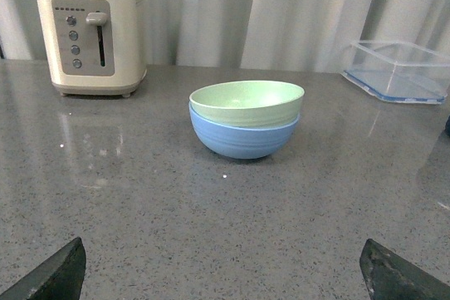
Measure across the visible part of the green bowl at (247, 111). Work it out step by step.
Real size ≈ 12.1 cm
Edge pixels: (192, 104), (300, 104)
Apparent size = 300 − 192 = 108 px
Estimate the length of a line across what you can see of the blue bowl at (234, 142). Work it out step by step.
Real size ≈ 10.9 cm
Edge pixels: (194, 130), (288, 138)
Apparent size = √((288 − 194)² + (138 − 130)²) = 94 px
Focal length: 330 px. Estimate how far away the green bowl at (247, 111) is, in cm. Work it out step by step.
Distance from the camera = focal length × real size ÷ apparent size = 330 × 12.1 ÷ 108 = 37.0 cm
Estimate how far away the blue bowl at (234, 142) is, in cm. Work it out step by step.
Distance from the camera = focal length × real size ÷ apparent size = 330 × 10.9 ÷ 94 = 38.3 cm
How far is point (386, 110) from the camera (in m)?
0.593
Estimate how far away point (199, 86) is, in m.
0.660
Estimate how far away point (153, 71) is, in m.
0.742
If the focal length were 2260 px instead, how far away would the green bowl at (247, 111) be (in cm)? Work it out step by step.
Distance from the camera = focal length × real size ÷ apparent size = 2260 × 12.1 ÷ 108 = 253.2 cm
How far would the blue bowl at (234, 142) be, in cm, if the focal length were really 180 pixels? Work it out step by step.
Distance from the camera = focal length × real size ÷ apparent size = 180 × 10.9 ÷ 94 = 20.9 cm
